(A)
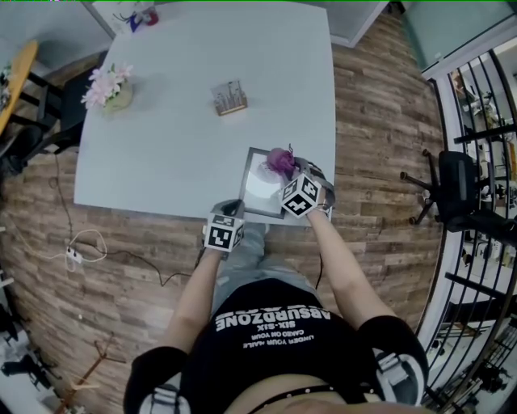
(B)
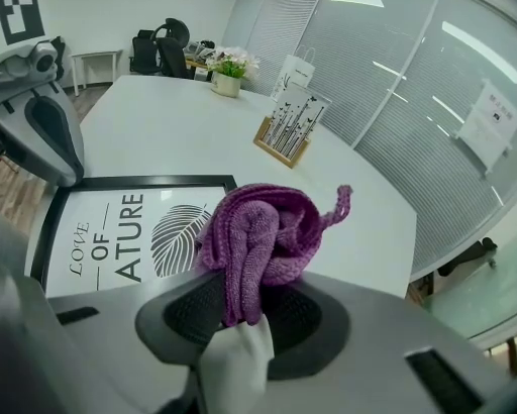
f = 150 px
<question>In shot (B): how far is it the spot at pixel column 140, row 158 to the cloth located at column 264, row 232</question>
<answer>7.6 inches.</answer>
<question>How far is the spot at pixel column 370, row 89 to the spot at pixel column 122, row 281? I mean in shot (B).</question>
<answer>59.2 inches.</answer>
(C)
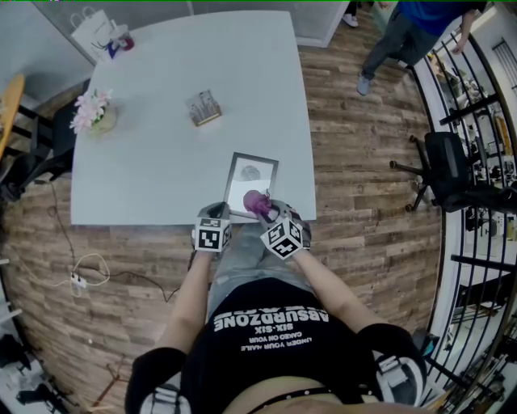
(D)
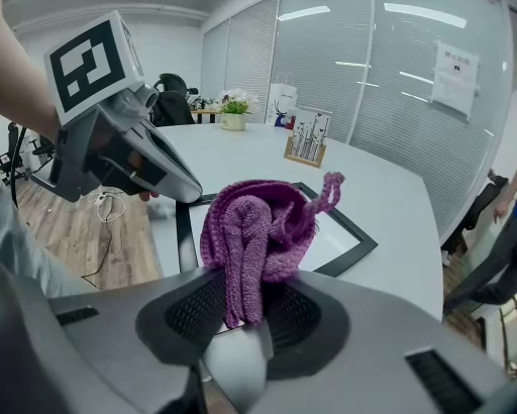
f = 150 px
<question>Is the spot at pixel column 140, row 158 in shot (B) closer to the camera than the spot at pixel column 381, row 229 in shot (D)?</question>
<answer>Yep.</answer>
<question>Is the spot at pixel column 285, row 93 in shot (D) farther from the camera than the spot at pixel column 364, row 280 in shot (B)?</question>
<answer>Yep.</answer>
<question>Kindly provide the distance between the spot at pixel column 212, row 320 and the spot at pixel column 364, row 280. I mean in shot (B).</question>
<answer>7.9 inches.</answer>
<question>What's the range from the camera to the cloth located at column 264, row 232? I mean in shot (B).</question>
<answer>3.5 inches.</answer>
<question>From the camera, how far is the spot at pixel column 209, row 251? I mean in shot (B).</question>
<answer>3.7 inches.</answer>
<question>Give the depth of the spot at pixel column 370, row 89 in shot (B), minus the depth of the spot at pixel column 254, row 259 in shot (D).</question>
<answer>28.5 inches.</answer>
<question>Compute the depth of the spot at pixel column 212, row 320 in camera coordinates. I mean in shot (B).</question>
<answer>3.3 inches.</answer>
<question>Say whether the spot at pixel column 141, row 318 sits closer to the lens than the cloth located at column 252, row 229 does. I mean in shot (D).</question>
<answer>Yep.</answer>
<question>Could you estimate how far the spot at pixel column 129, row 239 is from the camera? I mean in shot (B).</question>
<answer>4.0 inches.</answer>
